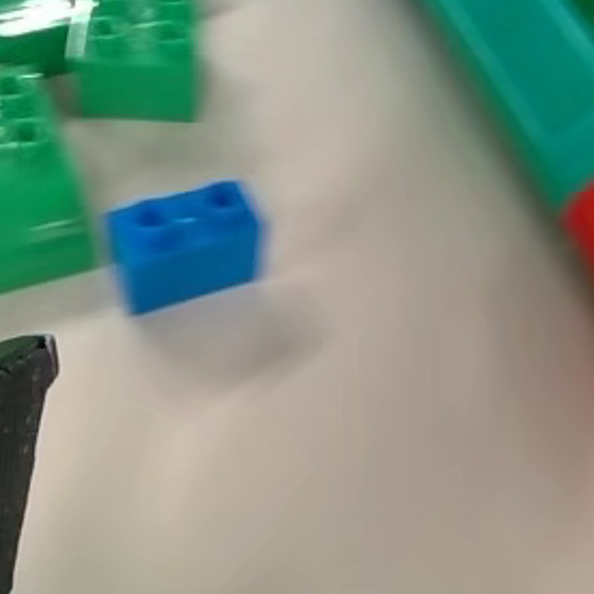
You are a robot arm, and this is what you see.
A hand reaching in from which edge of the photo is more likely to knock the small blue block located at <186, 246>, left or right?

left

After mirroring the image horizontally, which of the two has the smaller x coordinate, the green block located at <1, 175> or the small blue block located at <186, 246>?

the small blue block

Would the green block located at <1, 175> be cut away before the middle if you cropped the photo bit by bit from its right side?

no

